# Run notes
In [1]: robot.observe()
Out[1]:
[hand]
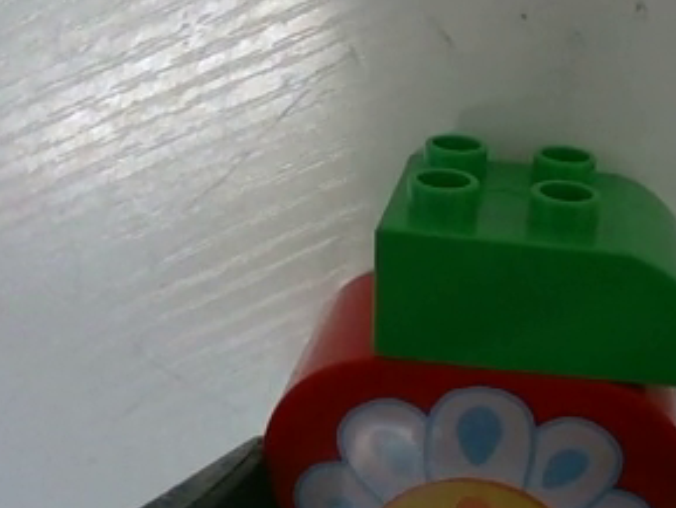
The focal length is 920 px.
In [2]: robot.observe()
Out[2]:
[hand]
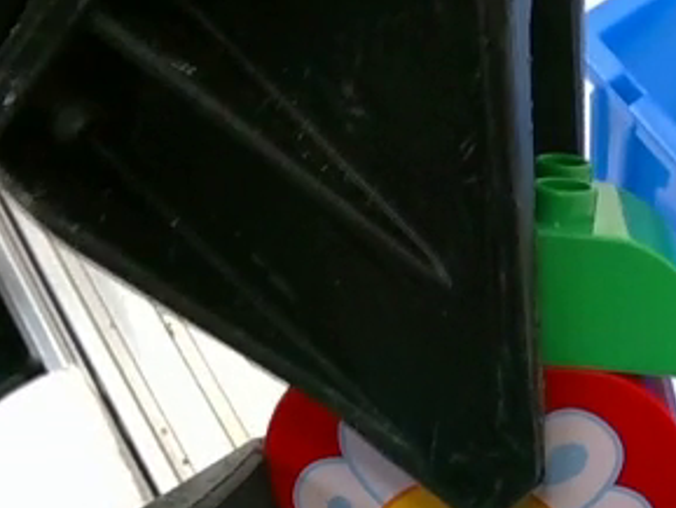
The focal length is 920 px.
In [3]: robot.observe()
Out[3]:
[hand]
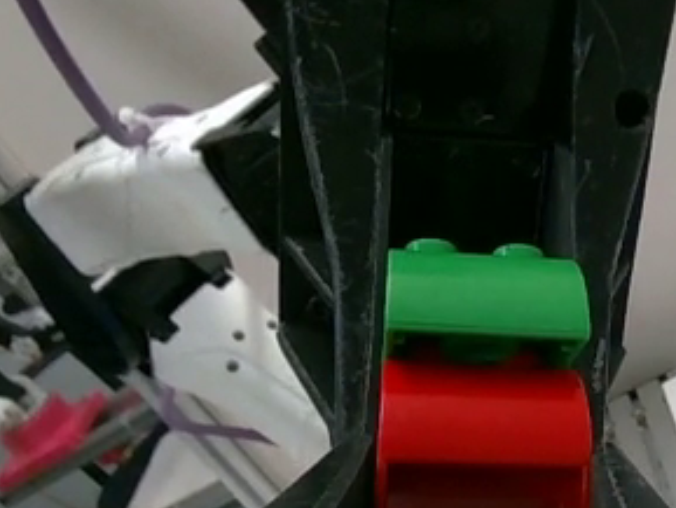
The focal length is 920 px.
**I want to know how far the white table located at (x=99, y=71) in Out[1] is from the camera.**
154 millimetres, roughly.

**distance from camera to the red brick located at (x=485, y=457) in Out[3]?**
About 130 millimetres from the camera.

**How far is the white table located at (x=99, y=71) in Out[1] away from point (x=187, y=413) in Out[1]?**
Close to 63 millimetres.

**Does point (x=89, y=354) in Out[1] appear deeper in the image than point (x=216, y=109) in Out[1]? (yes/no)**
yes

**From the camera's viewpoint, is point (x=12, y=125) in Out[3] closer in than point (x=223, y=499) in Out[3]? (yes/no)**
yes

